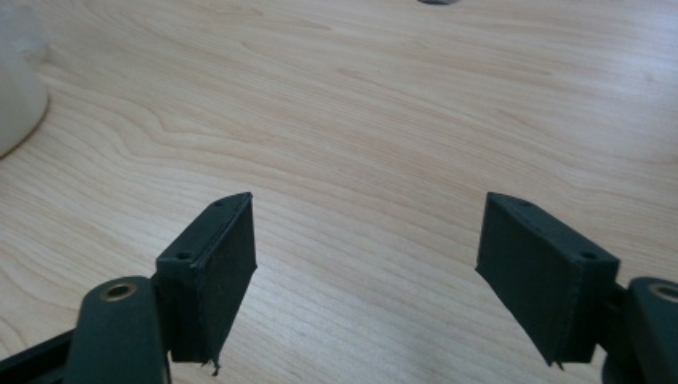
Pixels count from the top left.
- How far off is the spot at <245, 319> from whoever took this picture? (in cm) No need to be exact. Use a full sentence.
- The depth of the spot at <245, 319> is 15 centimetres.
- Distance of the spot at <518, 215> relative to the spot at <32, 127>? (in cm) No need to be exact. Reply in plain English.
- Straight-line distance, the spot at <32, 127> to the spot at <518, 215>: 29 centimetres.
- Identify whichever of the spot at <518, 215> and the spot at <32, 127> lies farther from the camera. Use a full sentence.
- Of the spot at <518, 215> and the spot at <32, 127>, the one sitting further away is the spot at <32, 127>.
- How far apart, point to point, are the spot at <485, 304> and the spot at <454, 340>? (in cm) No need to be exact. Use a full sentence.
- The straight-line distance between the spot at <485, 304> and the spot at <454, 340> is 2 centimetres.
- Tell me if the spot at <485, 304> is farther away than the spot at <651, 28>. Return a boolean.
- False
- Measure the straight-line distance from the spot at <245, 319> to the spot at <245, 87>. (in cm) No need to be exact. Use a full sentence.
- A string stretched from the spot at <245, 319> to the spot at <245, 87> would measure 17 centimetres.
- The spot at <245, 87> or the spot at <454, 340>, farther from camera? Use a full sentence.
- Comparing how far the spot at <245, 87> and the spot at <454, 340> are from the camera, the farther is the spot at <245, 87>.
